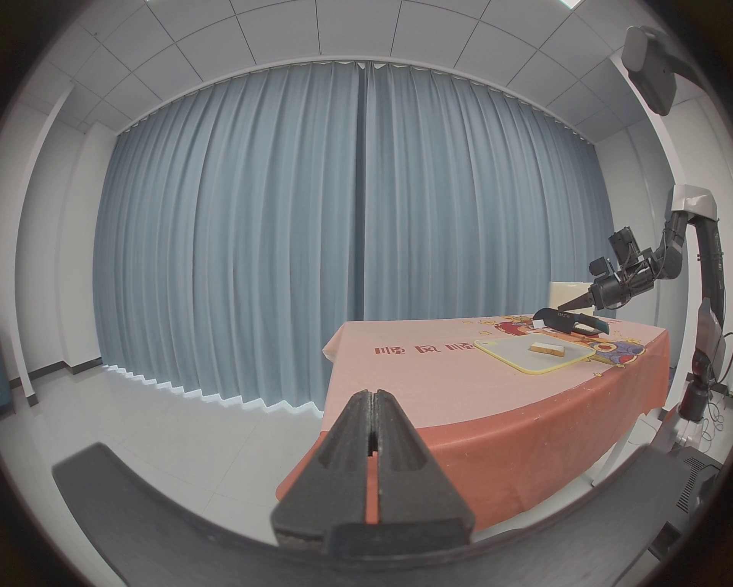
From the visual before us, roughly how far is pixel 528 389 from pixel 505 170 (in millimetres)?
1730

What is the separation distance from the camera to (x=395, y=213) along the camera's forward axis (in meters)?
1.196

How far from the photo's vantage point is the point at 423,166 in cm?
117.8

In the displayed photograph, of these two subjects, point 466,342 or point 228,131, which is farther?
point 228,131

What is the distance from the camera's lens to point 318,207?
1.142 metres

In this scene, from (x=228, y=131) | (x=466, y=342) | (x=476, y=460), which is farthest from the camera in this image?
(x=228, y=131)

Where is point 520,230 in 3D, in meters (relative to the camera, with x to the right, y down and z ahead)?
(1.213, -0.486, 1.253)

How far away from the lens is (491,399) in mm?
211

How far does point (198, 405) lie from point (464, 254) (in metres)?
2.315

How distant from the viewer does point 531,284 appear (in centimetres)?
128.8

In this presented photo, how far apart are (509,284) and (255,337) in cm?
188.3

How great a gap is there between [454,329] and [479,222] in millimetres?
1011

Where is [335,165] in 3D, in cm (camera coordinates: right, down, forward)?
(-19.6, -83.0, 114.5)

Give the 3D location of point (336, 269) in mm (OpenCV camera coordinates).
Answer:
(-170, -142, 1187)

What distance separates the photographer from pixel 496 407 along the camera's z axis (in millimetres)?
193

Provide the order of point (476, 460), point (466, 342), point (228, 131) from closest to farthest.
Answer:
1. point (476, 460)
2. point (466, 342)
3. point (228, 131)

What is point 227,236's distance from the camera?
1.157 meters

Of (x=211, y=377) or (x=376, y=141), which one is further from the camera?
(x=211, y=377)

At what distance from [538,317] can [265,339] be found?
145.7 centimetres

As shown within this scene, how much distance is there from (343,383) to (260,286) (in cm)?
113.1

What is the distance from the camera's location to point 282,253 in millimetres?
1183

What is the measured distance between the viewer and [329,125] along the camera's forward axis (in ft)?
3.655
